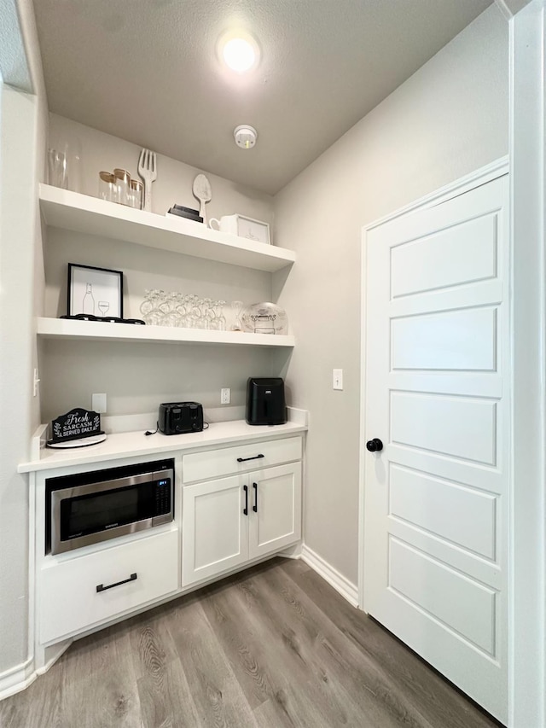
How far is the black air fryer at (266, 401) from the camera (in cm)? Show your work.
Edges: (266, 377), (266, 425)
Actual span parallel to the image plane ≈ 34.0 cm
Span in pixels = 425 − 377 = 48 px
Focal length ≈ 310 px
Depth = focal length × actual span / span in pixels = 310 × 34.0 / 48 = 219.6 cm
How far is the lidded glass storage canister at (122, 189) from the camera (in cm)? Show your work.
Edges: (121, 169), (124, 205)
Actual span parallel to the image plane ≈ 20.9 cm
Span in pixels = √((124 − 121)² + (205 − 169)²) = 36 px
Depth = focal length × actual span / span in pixels = 310 × 20.9 / 36 = 180.0 cm
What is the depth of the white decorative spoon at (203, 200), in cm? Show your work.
Edges: (198, 174), (207, 224)
Actual span parallel to the image plane ≈ 36.6 cm
Span in pixels = √((207 − 198)² + (224 − 174)²) = 51 px
Depth = focal length × actual span / span in pixels = 310 × 36.6 / 51 = 222.5 cm
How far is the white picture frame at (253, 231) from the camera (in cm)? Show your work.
Edges: (237, 225), (270, 234)
Actual span parallel to the image plane ≈ 26.2 cm
Span in pixels = √((270 − 237)² + (234 − 225)²) = 34 px
Depth = focal length × actual span / span in pixels = 310 × 26.2 / 34 = 238.9 cm
